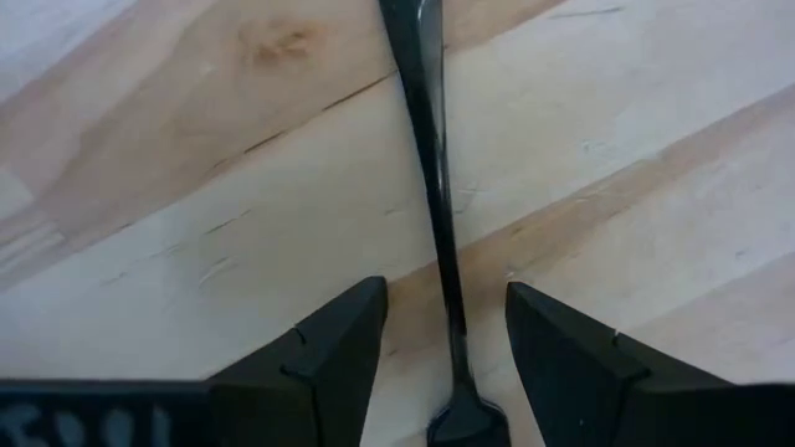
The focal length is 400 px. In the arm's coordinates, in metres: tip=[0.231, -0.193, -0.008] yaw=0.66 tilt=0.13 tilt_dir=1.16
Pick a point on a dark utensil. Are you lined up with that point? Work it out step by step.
Dark utensil: pixel (470, 424)
Going straight down, the gripper lands at: (438, 296)
Gap right in the image ≈ 0.005 m
Gap up in the image ≈ -0.028 m
Image right, in the arm's axes = (cos(yaw), sin(yaw)) = (cos(0.66), sin(0.66)) = (0.790, 0.613)
Image up, in the arm's axes = (-sin(yaw), cos(yaw)) = (-0.613, 0.790)
Move = gap right × image right + gap up × image up = 0.005 × (0.790, 0.613) + (-0.028) × (-0.613, 0.790) = (0.021, -0.019) m
Goal = tip + move = (0.231, -0.193) + (0.021, -0.019) = (0.252, -0.212) m
Distance to move = √(0.021² + (-0.019)²) = 0.028 m
Lined up (within 0.02 m)? 0.028 ≥ 0.02, so no
